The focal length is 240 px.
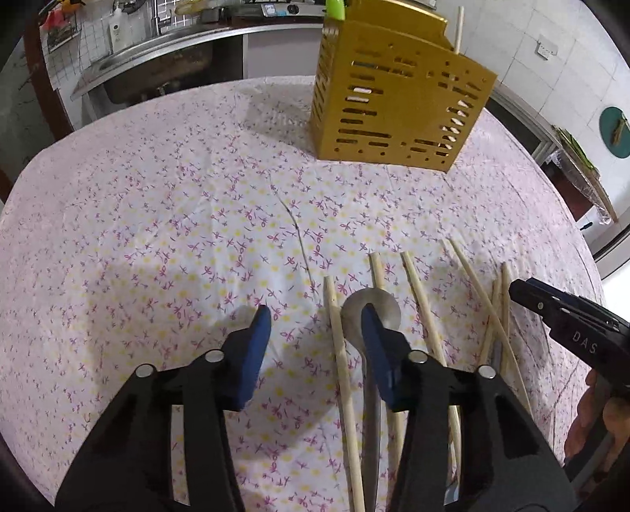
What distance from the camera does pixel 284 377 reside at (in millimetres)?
123

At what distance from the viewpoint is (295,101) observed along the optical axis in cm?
26.4

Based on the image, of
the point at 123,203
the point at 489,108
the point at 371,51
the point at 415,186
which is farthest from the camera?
the point at 489,108

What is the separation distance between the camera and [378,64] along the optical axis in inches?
5.28

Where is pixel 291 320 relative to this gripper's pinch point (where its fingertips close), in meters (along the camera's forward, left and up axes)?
(0.010, 0.013, -0.006)

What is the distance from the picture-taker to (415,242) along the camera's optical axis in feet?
0.591

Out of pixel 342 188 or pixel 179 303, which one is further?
pixel 342 188

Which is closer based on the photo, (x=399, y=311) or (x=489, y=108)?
(x=399, y=311)

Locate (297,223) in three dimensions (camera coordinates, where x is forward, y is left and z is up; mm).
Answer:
(173, 12, 19)

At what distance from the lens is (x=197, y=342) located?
4.92 inches

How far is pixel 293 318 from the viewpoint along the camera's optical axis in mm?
141

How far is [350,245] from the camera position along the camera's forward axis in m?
0.170

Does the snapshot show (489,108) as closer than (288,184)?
No

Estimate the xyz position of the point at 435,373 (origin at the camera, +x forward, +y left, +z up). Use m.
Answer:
(0.066, -0.040, -0.040)

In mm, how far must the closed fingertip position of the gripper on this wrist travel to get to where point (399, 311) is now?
59

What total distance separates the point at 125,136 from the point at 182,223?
0.190 metres

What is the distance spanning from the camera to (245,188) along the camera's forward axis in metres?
0.184

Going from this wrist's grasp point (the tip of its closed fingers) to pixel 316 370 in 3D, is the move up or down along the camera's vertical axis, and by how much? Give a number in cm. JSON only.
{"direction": "down", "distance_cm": 3.3}

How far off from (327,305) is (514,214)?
0.257 metres

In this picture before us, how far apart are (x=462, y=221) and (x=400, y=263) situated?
9.2 centimetres

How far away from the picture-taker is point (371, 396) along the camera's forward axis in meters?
0.122

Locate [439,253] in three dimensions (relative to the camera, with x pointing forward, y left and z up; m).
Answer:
(0.178, -0.100, -0.002)

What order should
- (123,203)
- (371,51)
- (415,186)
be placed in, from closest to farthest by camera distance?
1. (371,51)
2. (123,203)
3. (415,186)

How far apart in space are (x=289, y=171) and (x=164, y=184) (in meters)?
0.111

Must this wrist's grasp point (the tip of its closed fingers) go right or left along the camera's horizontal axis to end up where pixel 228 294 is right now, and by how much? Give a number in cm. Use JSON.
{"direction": "left", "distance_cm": 5.3}

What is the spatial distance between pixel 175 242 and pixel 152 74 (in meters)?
0.837

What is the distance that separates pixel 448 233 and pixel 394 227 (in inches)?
2.14
